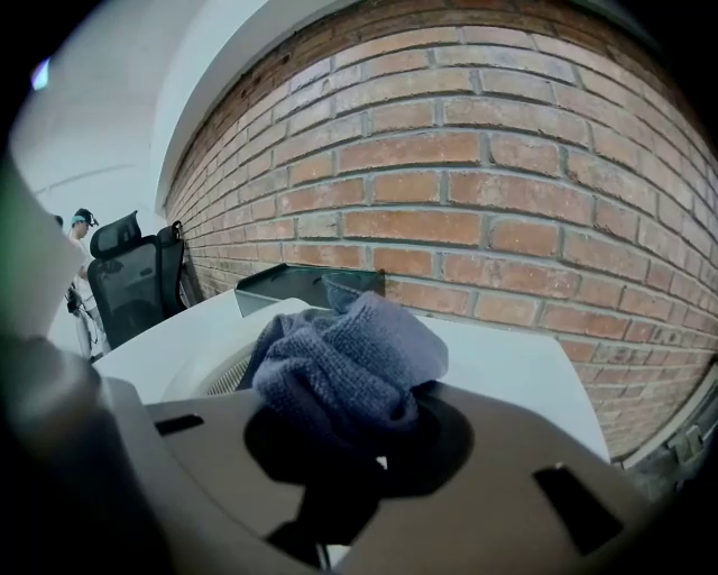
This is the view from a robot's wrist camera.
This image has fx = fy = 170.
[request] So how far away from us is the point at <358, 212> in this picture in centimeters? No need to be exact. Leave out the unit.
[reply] 28
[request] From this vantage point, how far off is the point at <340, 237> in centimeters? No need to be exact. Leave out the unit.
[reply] 32
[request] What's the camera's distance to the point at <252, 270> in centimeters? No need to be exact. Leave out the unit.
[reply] 51
